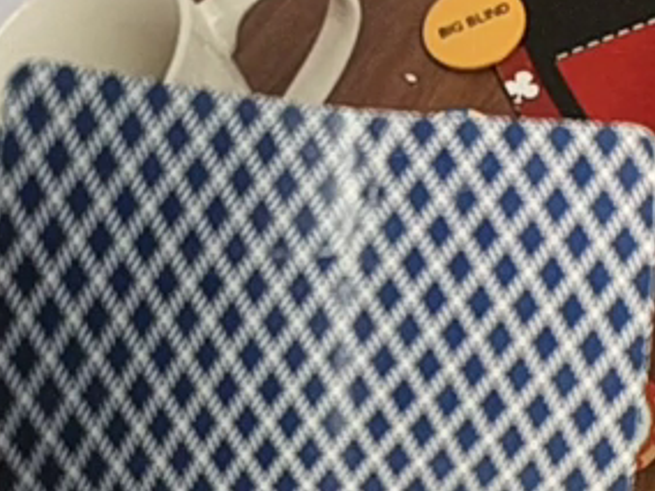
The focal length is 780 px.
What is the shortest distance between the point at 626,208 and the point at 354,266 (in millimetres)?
24

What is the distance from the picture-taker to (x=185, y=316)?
0.058 m

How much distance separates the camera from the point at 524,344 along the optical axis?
0.061m

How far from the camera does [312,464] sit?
0.060 metres

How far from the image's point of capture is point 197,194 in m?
0.057

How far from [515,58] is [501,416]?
0.968 feet

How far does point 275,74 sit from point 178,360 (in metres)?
0.334

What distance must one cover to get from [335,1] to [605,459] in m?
0.217

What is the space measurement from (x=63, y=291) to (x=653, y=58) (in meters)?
0.311

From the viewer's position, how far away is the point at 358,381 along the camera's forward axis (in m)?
0.060

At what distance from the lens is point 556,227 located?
6.1 cm

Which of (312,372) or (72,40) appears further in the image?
(72,40)

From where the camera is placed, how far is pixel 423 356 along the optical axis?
60 mm

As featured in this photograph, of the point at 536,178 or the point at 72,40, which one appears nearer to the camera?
the point at 536,178

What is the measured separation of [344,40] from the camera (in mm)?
269

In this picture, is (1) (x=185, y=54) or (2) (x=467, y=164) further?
(1) (x=185, y=54)

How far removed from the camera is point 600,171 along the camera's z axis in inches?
2.43

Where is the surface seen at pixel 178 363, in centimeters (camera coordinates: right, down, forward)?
(-1.1, 0.9, 5.8)

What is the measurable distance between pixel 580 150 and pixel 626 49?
0.287 meters

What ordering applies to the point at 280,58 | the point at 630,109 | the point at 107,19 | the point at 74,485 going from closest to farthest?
the point at 74,485
the point at 107,19
the point at 630,109
the point at 280,58

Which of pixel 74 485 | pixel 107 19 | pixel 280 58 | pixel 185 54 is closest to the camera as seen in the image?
pixel 74 485

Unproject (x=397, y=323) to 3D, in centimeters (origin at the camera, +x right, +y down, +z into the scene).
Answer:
(0.5, 0.6, 6.0)

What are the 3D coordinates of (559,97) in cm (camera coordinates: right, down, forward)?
(9.9, -6.3, 31.7)
